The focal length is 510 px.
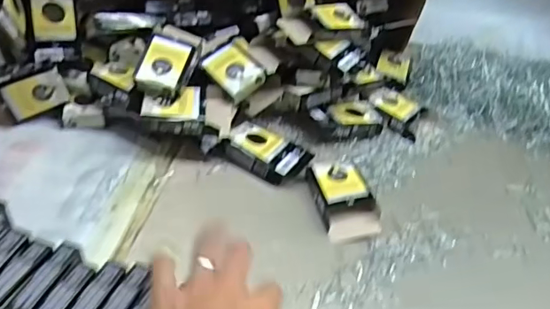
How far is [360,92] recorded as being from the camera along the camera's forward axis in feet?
2.30

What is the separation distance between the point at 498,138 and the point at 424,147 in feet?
0.37

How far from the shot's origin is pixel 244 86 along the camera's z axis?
23.67 inches

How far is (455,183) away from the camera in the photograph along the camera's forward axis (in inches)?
23.93

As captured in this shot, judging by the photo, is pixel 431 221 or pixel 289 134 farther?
pixel 289 134

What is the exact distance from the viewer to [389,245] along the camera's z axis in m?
0.52

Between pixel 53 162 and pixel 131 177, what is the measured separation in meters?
0.09

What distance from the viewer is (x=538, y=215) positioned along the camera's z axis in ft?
1.90

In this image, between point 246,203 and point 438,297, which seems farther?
point 246,203

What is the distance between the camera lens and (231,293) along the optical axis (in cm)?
29.5

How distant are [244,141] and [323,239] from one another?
0.499 feet

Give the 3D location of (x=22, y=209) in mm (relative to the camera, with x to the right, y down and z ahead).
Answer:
(-253, 55, 509)

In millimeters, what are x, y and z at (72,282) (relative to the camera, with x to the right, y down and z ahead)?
(-157, 99, 392)

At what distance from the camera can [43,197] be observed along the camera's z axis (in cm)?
52.7

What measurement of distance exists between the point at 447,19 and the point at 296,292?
24.90 inches

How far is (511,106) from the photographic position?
70.4 cm

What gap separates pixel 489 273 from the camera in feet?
1.67

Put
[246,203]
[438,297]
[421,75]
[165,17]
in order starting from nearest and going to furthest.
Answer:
[438,297]
[246,203]
[165,17]
[421,75]

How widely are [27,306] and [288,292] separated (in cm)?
21.6

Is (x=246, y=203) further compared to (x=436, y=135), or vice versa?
(x=436, y=135)

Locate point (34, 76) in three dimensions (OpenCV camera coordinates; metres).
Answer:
(-0.277, -0.090, 0.585)

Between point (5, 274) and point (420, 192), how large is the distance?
42.8 cm

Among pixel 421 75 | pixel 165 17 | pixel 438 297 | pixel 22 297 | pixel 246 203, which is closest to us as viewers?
pixel 22 297
